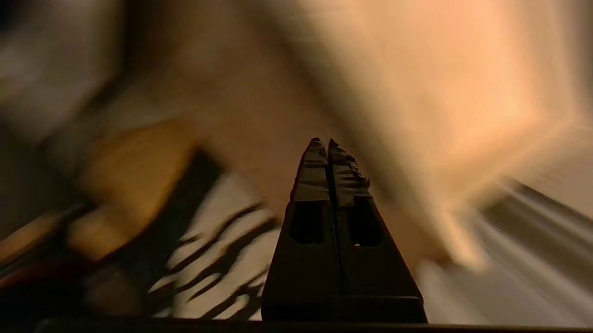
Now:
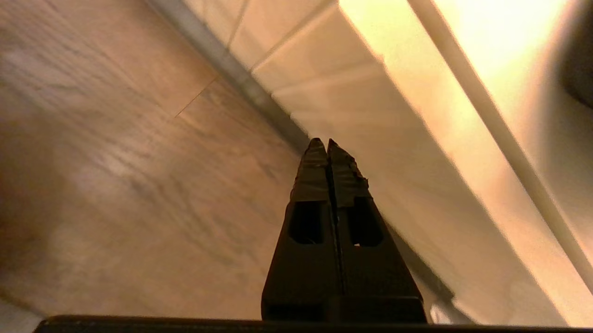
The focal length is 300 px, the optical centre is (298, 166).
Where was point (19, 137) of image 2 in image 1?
out of view
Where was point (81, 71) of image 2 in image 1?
out of view
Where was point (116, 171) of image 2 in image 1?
out of view
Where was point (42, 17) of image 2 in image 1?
out of view
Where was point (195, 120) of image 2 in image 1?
out of view
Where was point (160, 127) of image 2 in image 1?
out of view
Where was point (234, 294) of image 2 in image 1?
[309, 131]
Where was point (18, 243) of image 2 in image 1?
[163, 42]
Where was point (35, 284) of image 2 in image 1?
[170, 80]
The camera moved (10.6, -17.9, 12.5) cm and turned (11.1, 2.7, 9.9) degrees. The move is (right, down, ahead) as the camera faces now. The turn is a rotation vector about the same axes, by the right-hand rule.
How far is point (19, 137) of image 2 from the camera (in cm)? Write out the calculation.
In image 1: out of view, so can't triangulate
Estimated depth ≈ 39.7 cm
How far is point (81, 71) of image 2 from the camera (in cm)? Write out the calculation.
In image 1: out of view, so can't triangulate
Estimated depth ≈ 40.7 cm
